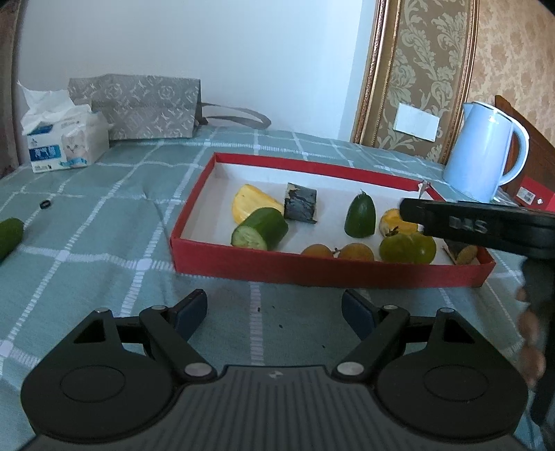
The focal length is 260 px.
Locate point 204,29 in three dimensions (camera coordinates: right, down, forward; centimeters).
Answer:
(-20.3, -57.8, 55.6)

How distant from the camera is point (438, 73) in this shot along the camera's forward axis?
1.930 ft

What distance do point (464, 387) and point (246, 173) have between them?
325 mm

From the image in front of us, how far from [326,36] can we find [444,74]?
0.399m

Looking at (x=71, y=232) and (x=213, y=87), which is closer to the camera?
(x=71, y=232)

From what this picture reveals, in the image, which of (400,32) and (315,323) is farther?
(400,32)

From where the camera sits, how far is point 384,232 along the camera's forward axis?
0.270m

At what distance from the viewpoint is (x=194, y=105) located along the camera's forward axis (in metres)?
0.435

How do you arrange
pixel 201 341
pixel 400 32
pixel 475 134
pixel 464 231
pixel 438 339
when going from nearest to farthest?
pixel 438 339
pixel 464 231
pixel 201 341
pixel 475 134
pixel 400 32

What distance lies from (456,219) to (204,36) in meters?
0.774

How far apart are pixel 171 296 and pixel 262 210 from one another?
100 millimetres

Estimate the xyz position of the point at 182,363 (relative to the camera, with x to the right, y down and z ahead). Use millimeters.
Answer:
(-25, 36, 62)

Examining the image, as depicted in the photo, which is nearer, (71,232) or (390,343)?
(390,343)

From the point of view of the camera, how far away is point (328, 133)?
78.1 centimetres

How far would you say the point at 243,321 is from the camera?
0.165 metres

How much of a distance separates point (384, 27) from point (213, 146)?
58.3cm

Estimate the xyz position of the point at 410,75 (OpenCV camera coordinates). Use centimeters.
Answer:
(40.3, -46.5, 59.7)

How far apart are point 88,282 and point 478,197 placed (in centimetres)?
71.7

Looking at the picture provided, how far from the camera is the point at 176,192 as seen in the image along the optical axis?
291 millimetres

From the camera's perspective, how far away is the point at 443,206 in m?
0.122

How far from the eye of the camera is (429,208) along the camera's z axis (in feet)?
0.430

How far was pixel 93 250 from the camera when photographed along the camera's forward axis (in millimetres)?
189

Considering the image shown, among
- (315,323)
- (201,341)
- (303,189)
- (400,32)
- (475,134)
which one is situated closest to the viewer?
(201,341)
